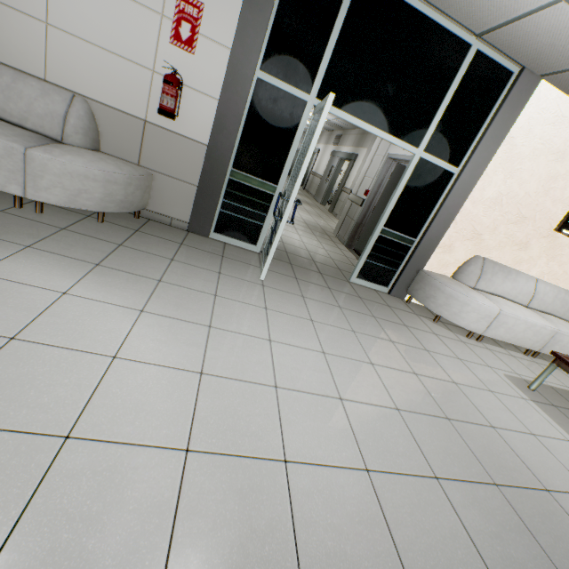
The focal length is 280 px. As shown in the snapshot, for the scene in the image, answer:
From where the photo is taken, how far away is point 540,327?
13.9ft

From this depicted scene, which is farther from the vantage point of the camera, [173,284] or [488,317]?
[488,317]

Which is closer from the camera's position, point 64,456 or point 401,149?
point 64,456

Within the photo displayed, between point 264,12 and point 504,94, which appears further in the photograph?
point 504,94

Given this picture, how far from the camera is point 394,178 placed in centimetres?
625

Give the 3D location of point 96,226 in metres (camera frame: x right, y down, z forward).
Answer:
(-1.98, -0.61, 3.00)

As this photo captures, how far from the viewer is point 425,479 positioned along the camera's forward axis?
1.70 m

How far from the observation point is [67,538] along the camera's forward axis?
95 centimetres

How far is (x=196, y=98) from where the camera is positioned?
3.23 metres

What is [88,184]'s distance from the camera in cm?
279

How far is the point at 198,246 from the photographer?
11.6 ft

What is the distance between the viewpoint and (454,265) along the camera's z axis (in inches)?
183

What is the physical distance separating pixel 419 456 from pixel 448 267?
3.60m

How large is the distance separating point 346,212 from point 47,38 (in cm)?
596

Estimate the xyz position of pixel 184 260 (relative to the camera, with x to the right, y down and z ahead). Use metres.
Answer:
(-1.07, -0.25, 3.05)

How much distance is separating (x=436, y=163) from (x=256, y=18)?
2.78 meters

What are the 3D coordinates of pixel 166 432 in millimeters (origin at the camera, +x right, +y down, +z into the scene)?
(-571, 718, 1380)

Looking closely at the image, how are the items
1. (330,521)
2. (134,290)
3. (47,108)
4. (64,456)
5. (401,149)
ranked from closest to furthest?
1. (64,456)
2. (330,521)
3. (134,290)
4. (47,108)
5. (401,149)

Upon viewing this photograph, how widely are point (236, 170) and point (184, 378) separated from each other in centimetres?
280

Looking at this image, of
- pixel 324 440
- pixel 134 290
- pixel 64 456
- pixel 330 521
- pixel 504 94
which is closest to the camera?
pixel 64 456

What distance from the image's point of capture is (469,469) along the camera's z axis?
1908mm

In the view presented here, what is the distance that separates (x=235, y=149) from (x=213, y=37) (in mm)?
1081

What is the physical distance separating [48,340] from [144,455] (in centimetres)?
89
